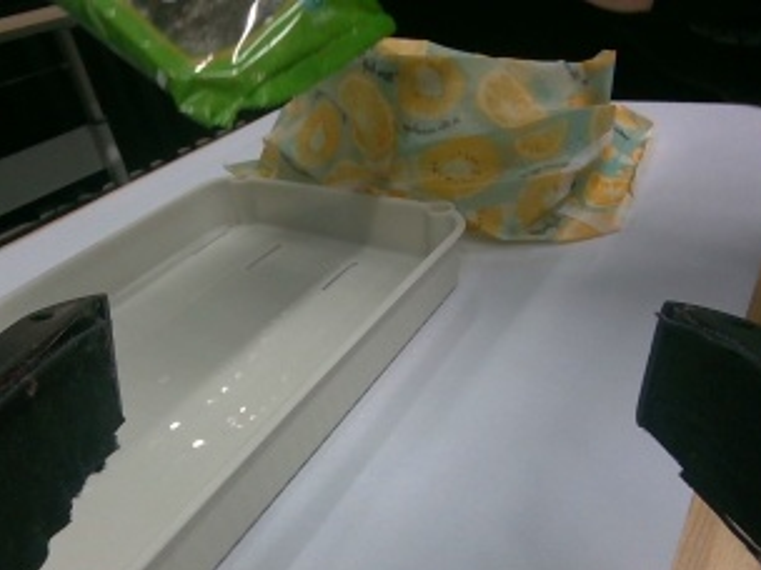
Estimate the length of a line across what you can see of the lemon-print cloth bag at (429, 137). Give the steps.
Physical size ≈ 26.4 cm
Opposite edges: (274, 128), (641, 150)
Size in the image = √((641 - 274)² + (150 - 128)²) = 368 px
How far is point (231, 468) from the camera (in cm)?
18.7
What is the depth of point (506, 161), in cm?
32.2
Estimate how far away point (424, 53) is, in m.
0.318
